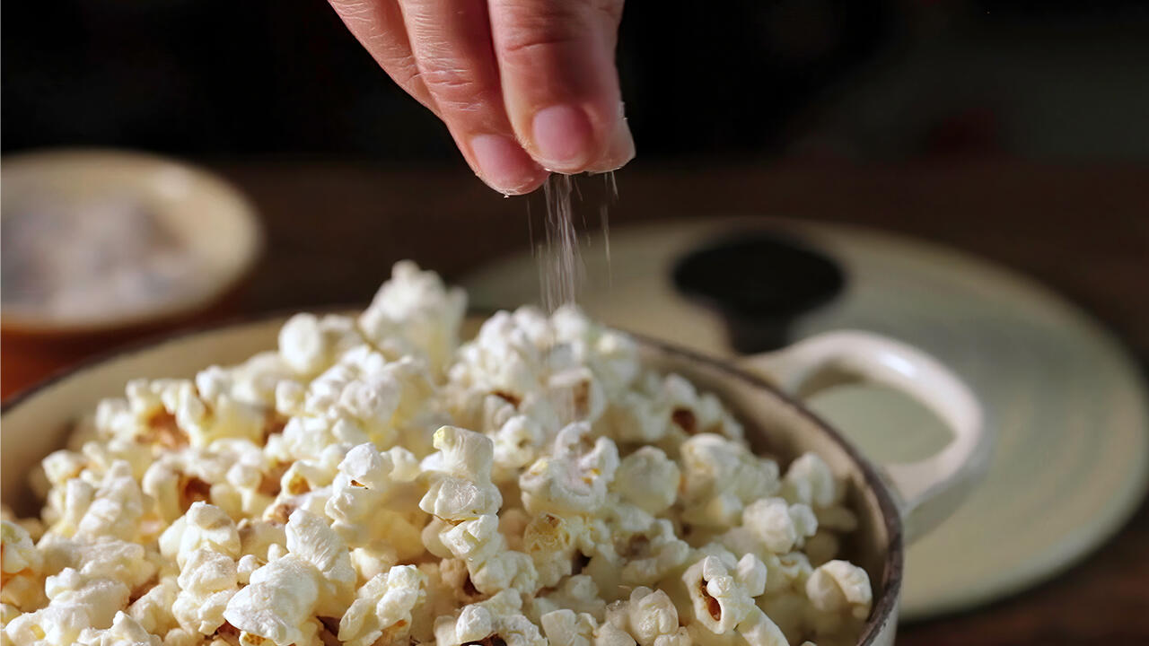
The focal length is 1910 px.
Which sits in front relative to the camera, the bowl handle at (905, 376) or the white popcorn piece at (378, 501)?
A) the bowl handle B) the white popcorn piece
B) the white popcorn piece

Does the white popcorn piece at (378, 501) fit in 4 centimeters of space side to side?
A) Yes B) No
A) Yes

